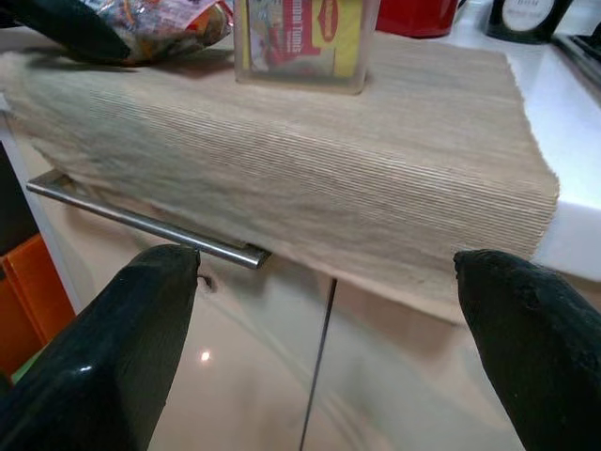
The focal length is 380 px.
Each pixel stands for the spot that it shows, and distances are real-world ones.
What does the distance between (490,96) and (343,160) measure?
0.507 ft

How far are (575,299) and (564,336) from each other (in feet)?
0.034

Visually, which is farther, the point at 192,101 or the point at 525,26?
the point at 525,26

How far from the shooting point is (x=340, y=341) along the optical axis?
0.910ft

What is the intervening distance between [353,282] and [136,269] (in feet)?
0.463

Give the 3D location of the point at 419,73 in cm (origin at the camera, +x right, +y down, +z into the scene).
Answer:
(9.3, -11.5, 29.5)

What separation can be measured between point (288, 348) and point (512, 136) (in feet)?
0.721

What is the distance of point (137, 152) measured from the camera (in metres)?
0.218

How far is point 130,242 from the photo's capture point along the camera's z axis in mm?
314

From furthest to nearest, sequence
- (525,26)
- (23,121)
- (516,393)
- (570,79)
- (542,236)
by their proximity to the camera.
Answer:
(525,26) → (570,79) → (23,121) → (542,236) → (516,393)

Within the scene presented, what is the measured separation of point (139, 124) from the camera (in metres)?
0.207

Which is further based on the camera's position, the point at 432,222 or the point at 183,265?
the point at 432,222

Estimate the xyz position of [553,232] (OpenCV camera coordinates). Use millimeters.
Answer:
(106, 4, 158)

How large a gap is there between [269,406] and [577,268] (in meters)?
0.305

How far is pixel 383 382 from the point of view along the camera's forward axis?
0.930ft

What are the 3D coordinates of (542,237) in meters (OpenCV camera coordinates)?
(0.103, 0.007, 0.160)

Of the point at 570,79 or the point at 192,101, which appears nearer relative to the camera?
the point at 192,101

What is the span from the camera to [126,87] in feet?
0.702

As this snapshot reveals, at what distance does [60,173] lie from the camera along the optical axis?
28.4 cm

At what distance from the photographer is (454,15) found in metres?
0.466

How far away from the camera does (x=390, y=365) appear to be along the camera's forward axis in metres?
0.269

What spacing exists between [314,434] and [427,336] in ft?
0.656

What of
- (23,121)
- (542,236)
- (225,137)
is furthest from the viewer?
(23,121)
